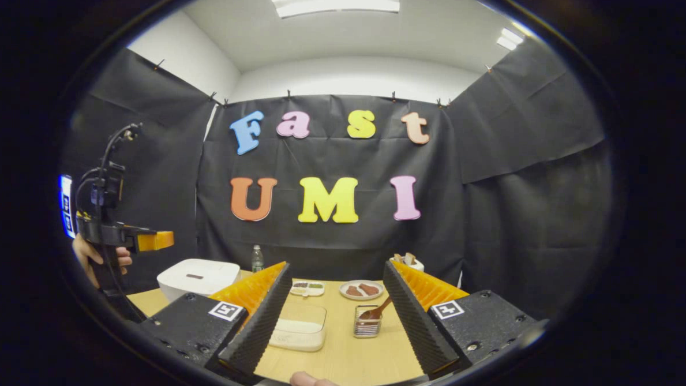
Pick the nearer of the small dish tray at pixel [307, 288] and the spot at pixel [257, 303]. -> the spot at pixel [257, 303]
Under 9.3 cm from the camera, the spot at pixel [270, 272]? -> no
Depth estimate for the spot at pixel [231, 177], please. Use centimeters. -> 110.1 cm
Tell me the distance from the viewpoint to the spot at pixel [250, 160]. Use centimeters. -> 114.7 cm
What's the distance between the small dish tray at pixel [307, 288] and the spot at pixel [371, 190] in centimeters? -> 75.7 cm
